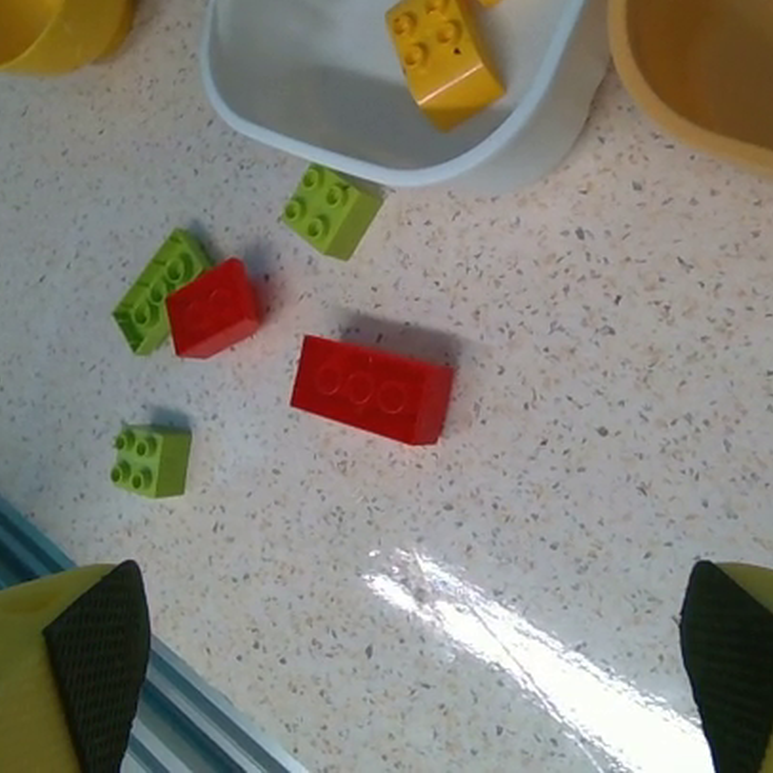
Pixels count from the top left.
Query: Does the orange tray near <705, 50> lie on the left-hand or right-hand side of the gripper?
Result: Right!
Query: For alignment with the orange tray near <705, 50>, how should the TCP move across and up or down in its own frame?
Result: You'd move 10.3 centimeters to the right and 4.3 centimeters up.
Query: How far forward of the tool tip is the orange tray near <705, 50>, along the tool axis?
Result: The orange tray near <705, 50> is 20.6 centimeters ahead.
